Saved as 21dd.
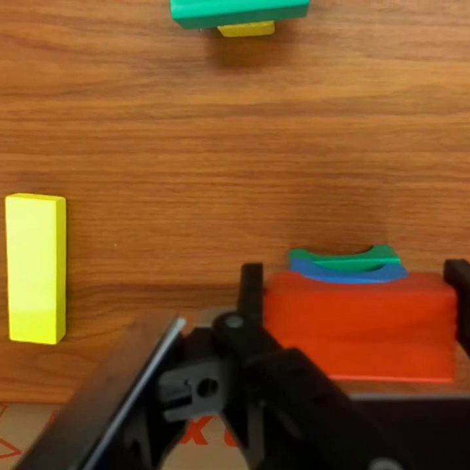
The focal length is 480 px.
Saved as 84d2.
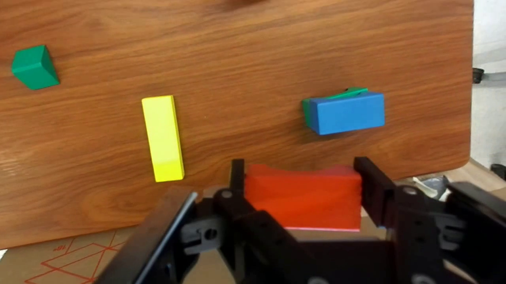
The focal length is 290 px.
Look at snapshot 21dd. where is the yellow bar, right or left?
left

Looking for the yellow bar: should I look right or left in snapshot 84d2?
left

